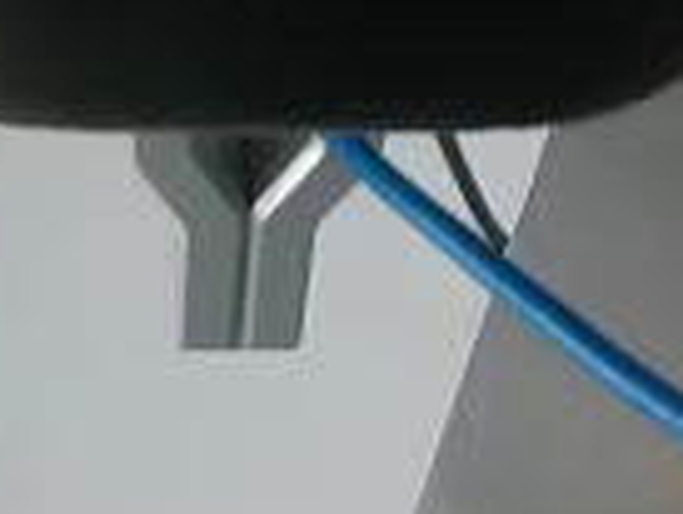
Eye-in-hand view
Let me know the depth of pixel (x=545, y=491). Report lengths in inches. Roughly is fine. 12 inches
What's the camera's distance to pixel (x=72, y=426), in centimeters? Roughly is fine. 113 centimeters
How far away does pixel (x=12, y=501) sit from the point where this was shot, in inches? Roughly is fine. 44 inches
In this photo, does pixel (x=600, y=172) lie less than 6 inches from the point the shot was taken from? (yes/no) no
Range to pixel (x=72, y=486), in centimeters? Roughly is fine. 111 centimeters
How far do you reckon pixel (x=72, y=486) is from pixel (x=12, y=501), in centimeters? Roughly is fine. 5 centimeters
